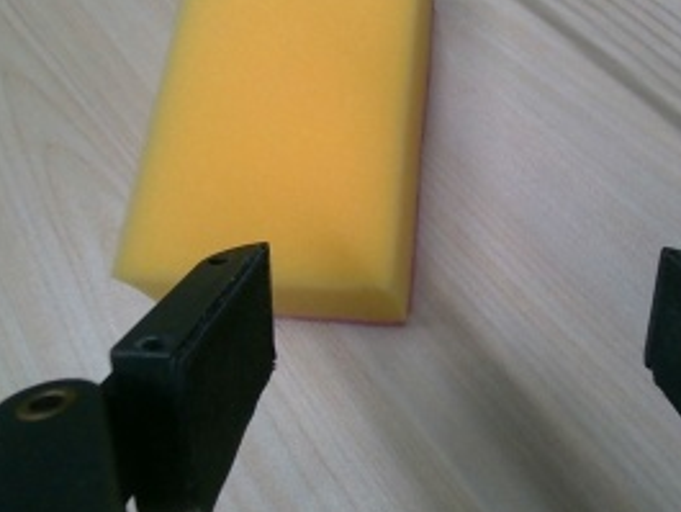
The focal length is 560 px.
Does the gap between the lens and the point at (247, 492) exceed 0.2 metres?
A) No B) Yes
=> A)
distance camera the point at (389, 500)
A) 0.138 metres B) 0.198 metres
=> A)
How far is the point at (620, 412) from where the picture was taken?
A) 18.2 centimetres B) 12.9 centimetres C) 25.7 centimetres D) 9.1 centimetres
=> B)
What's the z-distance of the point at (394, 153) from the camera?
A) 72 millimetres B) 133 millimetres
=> B)
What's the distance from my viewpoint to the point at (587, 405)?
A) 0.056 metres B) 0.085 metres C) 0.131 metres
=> C)
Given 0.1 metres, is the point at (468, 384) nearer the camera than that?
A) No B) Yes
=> A)
